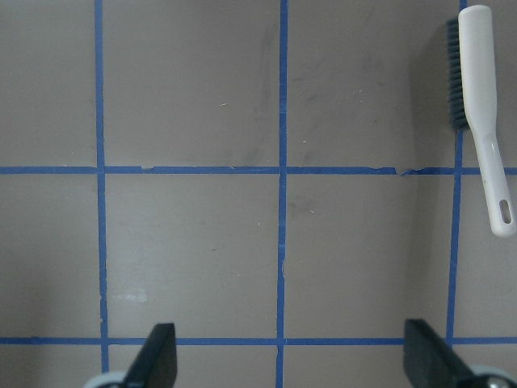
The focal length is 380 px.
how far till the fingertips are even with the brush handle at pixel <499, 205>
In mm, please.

Around 279 mm forward.

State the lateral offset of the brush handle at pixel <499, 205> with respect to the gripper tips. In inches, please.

Estimate: 10.4 in to the right.

